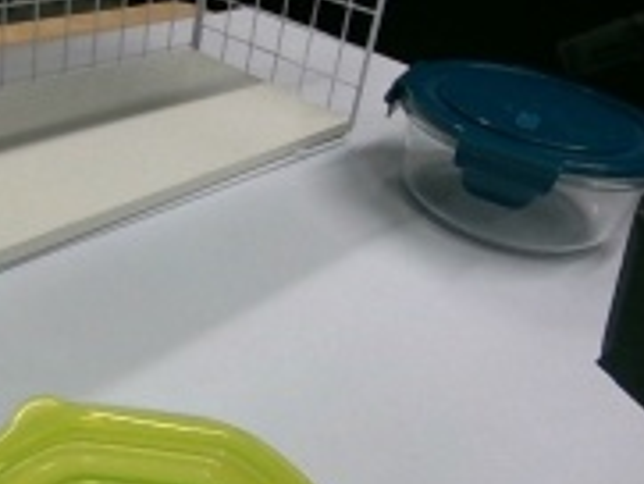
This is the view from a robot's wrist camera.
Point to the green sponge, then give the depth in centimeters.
no green sponge in view
If I'm looking through this camera, how far away is point (610, 243) in centimeters?
49.7 centimeters
blue-lidded container visible?
yes
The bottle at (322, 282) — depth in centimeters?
no bottle visible
